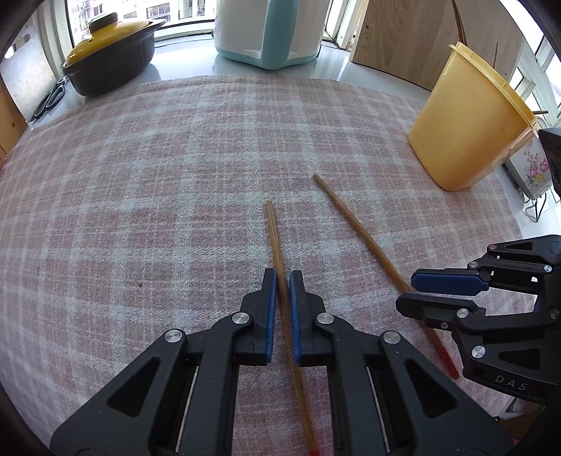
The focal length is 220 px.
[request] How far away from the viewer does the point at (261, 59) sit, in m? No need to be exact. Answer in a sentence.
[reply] The estimated depth of the point at (261, 59) from the camera is 0.20 m.
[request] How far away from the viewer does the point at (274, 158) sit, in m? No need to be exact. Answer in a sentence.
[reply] The estimated depth of the point at (274, 158) from the camera is 0.17 m.
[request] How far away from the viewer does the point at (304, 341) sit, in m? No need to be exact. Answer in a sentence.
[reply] The estimated depth of the point at (304, 341) from the camera is 0.07 m.
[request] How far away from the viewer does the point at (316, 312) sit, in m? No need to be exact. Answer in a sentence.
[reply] The estimated depth of the point at (316, 312) from the camera is 0.09 m.
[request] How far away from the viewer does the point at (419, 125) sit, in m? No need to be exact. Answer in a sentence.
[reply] The estimated depth of the point at (419, 125) from the camera is 0.19 m.
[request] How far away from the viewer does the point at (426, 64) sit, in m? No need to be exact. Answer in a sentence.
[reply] The estimated depth of the point at (426, 64) from the camera is 0.29 m.
